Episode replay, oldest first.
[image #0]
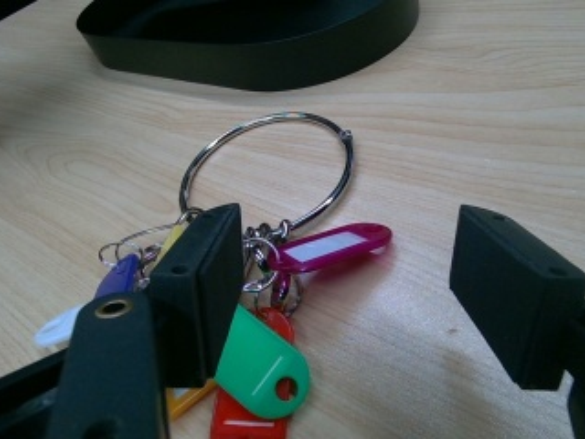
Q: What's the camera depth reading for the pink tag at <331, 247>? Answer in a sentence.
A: I'd say 13.2 cm.
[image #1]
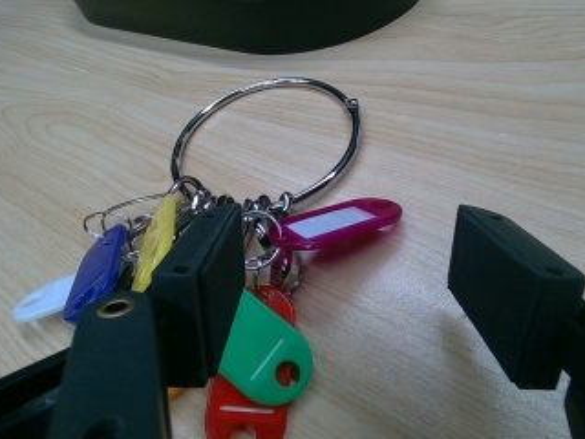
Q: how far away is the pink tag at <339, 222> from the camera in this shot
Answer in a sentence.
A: I'd estimate 12.3 cm.
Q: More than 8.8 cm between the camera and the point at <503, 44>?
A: Yes.
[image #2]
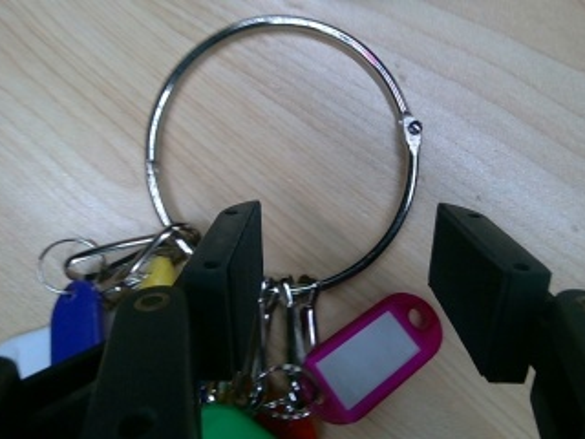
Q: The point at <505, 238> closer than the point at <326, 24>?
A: Yes.
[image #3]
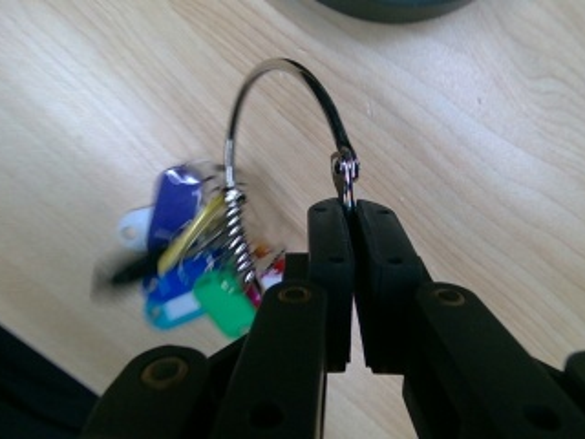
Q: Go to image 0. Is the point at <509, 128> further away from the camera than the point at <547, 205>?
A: Yes.
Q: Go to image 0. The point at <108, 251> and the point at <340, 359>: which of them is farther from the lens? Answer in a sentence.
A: It's the point at <108, 251>.
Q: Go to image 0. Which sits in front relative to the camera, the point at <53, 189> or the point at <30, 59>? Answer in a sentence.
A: It's the point at <53, 189>.
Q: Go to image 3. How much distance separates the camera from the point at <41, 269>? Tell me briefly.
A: Somewhere near 21.6 cm.
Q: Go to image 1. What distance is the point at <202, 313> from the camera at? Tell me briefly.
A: 7.1 cm from the camera.
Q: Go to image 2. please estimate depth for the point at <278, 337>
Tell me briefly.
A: About 12.2 cm.
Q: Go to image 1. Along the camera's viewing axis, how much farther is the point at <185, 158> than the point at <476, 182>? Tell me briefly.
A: Close to 4.5 cm.
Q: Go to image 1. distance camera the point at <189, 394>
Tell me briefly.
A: 11.1 cm, roughly.
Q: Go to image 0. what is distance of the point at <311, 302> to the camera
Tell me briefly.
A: Close to 13.9 cm.
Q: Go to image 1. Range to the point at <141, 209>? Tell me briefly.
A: About 16.9 cm from the camera.
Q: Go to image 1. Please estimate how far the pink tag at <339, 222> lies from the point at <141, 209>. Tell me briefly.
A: Around 9.0 cm, point to point.
